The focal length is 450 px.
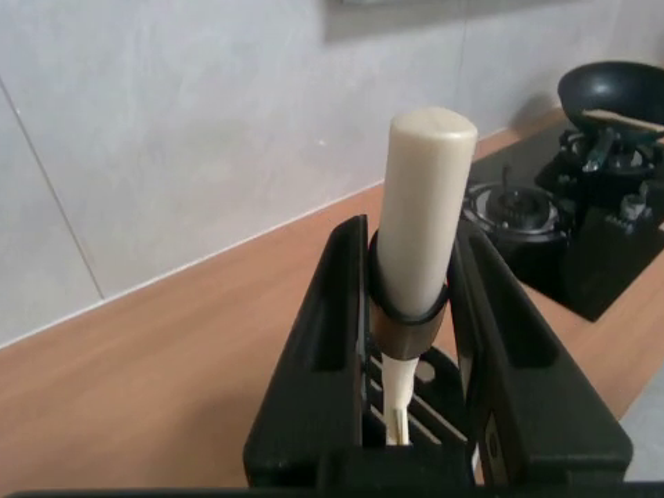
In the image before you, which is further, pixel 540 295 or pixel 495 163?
pixel 495 163

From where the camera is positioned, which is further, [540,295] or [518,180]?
[518,180]

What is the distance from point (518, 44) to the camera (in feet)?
3.309

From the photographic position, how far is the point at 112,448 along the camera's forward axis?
47.7 cm

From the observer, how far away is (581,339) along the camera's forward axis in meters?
0.599

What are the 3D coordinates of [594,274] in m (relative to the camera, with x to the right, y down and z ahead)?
(0.438, 0.043, 0.705)

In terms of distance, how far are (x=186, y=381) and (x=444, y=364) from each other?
34.7 centimetres

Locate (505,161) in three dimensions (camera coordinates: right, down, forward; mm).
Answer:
(392, -198, 978)

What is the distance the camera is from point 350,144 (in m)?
0.841

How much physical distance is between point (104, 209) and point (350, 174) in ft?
1.447

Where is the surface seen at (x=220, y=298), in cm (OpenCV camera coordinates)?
(-15.9, 7.2, 66.2)

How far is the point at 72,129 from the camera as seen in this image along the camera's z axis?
53.9 centimetres

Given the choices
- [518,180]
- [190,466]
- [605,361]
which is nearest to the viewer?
[190,466]

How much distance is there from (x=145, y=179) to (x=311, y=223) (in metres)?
0.299

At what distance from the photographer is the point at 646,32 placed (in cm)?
129.5

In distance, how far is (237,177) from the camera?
715 mm

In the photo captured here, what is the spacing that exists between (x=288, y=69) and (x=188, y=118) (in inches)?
6.58

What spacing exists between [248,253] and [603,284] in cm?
58.2

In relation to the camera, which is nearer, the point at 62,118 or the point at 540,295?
the point at 62,118

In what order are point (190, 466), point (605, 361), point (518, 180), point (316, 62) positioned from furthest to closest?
1. point (518, 180)
2. point (316, 62)
3. point (605, 361)
4. point (190, 466)

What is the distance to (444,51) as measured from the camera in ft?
2.895

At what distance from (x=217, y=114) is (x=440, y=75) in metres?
0.497

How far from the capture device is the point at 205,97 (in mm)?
619
